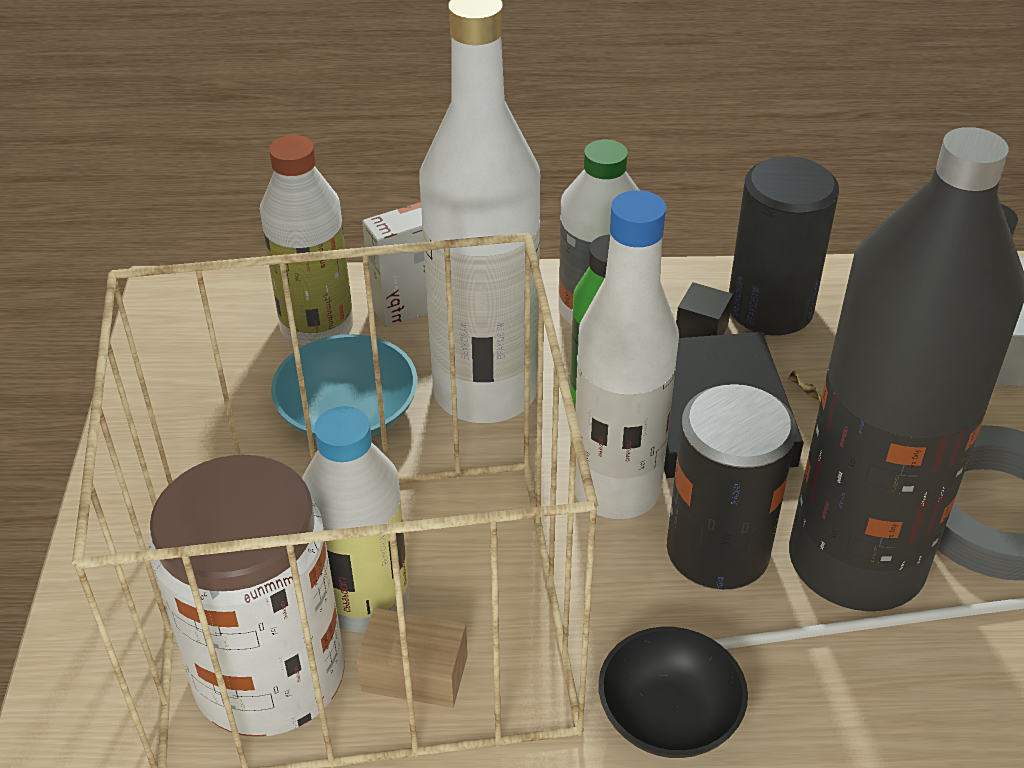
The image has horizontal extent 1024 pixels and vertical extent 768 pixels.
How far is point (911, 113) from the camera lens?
8.519 ft

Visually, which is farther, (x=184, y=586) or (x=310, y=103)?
(x=310, y=103)

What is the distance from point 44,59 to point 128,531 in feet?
7.155

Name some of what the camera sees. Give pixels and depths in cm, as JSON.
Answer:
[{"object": "can", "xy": [729, 485], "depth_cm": 74.9}, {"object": "jar", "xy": [249, 593], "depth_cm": 65.7}]

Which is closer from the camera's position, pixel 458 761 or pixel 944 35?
pixel 458 761

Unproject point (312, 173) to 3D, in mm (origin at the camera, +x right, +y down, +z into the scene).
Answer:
(-137, -145, 901)

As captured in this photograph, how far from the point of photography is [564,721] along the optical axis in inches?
29.70

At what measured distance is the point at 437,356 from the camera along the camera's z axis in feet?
2.966

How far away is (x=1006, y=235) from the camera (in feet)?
2.118

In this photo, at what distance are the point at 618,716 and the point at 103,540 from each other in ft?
1.160

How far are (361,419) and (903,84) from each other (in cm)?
223.6

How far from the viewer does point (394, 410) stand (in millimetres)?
923

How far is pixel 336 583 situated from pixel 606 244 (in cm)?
27.9

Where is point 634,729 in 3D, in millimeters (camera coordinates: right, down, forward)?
(69, 196, 744)

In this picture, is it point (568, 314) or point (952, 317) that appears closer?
point (952, 317)

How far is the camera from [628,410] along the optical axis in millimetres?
792

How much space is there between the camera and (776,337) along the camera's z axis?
989 millimetres

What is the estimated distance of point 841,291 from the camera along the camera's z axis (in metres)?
1.027
